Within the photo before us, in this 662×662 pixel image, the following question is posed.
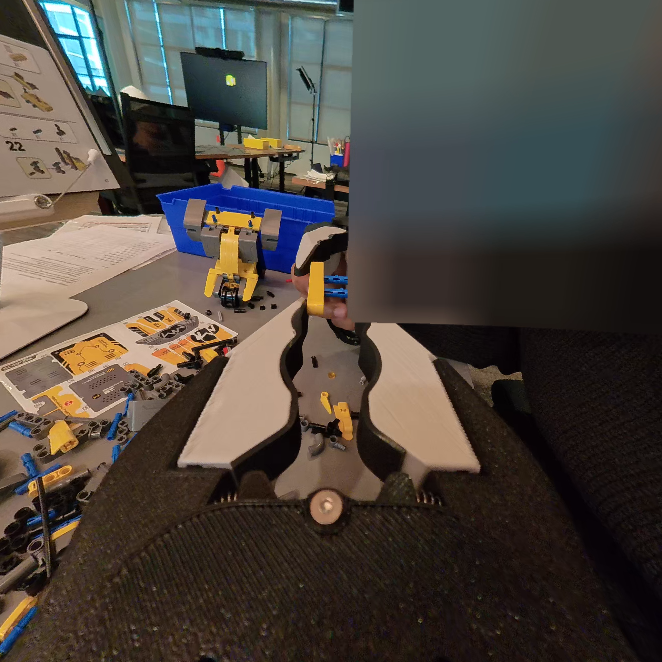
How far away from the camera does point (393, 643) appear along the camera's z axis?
38 mm

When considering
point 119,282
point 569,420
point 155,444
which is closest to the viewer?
point 155,444

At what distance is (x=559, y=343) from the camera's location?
0.230 meters

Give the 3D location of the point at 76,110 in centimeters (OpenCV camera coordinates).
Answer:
(-27.2, -23.6, 29.7)

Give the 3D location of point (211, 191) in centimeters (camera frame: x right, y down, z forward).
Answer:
(-26.9, -31.4, 62.3)

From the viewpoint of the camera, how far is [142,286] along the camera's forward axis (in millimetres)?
428

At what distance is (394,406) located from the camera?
7.7cm

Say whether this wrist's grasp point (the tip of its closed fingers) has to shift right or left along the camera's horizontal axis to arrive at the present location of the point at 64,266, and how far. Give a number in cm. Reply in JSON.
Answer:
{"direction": "left", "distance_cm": 42.9}

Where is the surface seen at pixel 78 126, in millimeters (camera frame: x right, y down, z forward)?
(-271, -219, 298)

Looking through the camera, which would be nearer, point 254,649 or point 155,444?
point 254,649

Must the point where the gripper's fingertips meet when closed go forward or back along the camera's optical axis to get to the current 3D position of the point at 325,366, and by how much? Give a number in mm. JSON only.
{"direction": "forward", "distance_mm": 178}

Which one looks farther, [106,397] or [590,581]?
[106,397]

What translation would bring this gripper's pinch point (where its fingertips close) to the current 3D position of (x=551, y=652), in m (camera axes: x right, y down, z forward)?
(0.030, 0.058, -0.115)

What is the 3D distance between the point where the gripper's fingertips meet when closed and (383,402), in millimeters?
83

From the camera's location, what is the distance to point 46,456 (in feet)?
0.669

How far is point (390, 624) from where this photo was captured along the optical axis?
0.129 ft

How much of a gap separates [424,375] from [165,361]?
0.305 metres

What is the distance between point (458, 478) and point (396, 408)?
22 mm

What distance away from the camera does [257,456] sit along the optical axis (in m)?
0.065

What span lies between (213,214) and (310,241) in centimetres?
25.2

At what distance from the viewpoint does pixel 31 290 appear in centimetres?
38.3

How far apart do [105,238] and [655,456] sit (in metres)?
0.795

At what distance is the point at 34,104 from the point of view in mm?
264

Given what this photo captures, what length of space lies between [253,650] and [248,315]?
1.251ft

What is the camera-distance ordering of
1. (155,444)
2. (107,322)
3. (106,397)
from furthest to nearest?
(107,322), (106,397), (155,444)

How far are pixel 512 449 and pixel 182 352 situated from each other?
32.6 cm

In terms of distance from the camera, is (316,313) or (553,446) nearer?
(316,313)
